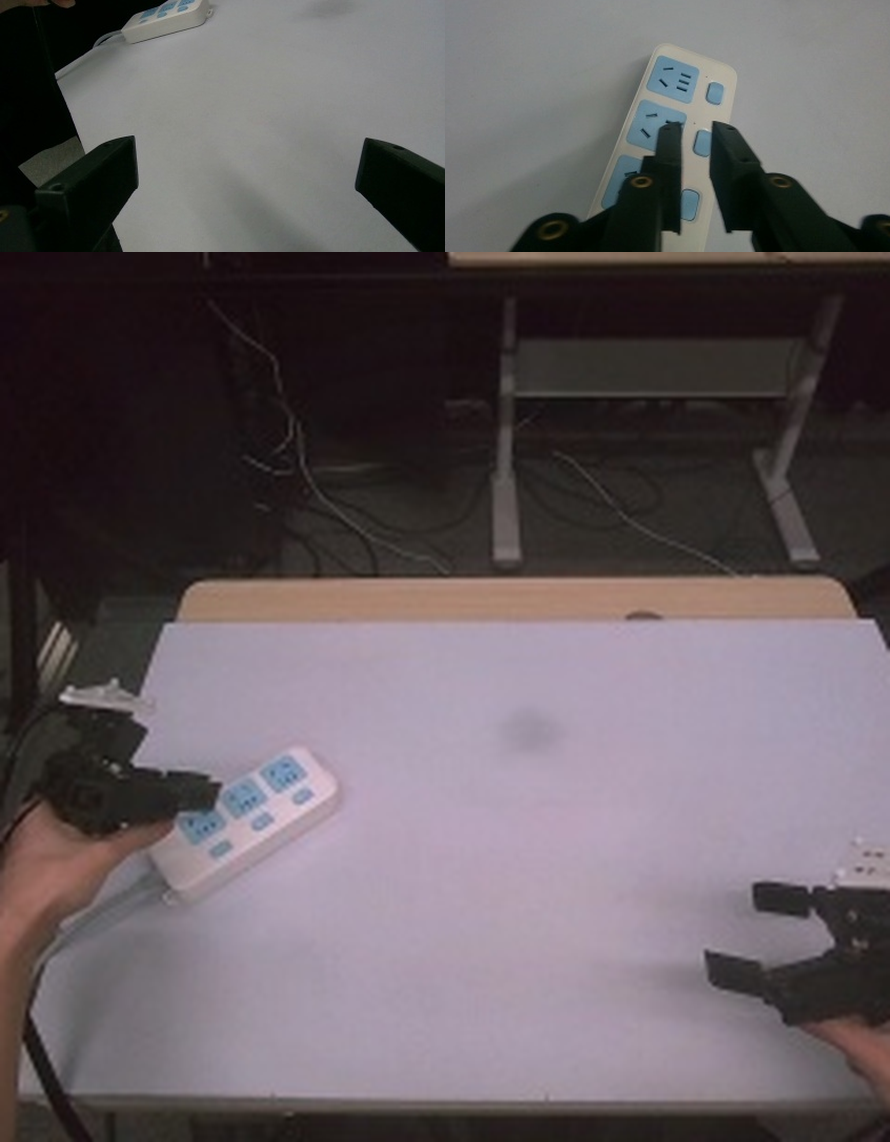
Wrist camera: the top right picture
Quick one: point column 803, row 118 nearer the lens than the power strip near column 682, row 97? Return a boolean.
False
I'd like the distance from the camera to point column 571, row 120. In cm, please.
19.1 cm.
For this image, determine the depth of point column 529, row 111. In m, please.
0.189 m.
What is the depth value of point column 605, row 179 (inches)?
6.0 in.
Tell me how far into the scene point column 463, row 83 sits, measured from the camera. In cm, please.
18.8 cm.
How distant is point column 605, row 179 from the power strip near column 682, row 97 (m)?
0.079 m.
